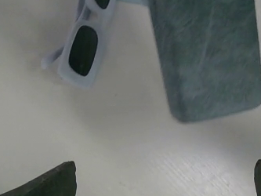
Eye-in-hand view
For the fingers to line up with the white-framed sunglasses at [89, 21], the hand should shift 7.8cm left.
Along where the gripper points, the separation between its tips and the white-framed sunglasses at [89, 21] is 20.3cm.
